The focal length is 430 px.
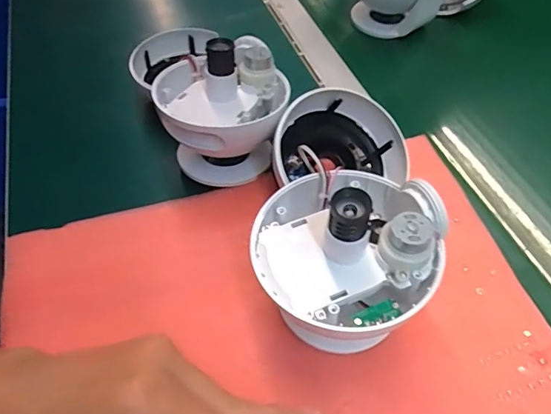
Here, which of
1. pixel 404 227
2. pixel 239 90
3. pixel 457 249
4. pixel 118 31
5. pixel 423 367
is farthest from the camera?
pixel 118 31

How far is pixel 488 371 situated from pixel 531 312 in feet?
0.191

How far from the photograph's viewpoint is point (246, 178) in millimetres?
406

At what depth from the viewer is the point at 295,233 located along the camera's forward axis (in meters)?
0.290

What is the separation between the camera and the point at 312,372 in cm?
29.9

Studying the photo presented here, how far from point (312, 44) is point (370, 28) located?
0.313 meters

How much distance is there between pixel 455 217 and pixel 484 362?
0.402 ft

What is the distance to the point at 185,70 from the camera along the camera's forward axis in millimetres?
407

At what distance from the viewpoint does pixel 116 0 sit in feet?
2.057

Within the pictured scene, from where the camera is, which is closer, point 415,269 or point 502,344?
point 415,269

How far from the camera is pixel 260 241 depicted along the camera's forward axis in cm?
28.8

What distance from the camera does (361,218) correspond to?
0.807ft

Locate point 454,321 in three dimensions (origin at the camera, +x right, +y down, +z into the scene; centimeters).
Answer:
(13.1, 8.5, 32.1)

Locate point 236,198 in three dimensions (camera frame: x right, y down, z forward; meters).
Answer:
(-0.035, -0.008, 0.393)

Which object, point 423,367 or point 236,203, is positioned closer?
point 423,367

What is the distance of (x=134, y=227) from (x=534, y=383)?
0.324 metres

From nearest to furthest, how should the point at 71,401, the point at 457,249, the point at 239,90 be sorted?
the point at 71,401 < the point at 457,249 < the point at 239,90

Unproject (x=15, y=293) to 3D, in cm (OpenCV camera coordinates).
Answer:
(-21.8, 7.3, 35.7)

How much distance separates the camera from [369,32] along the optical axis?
0.562 m

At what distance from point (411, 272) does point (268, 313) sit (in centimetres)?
11.6

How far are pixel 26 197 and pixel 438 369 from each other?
855mm

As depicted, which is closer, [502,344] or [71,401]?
[71,401]

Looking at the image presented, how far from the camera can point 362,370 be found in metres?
0.298
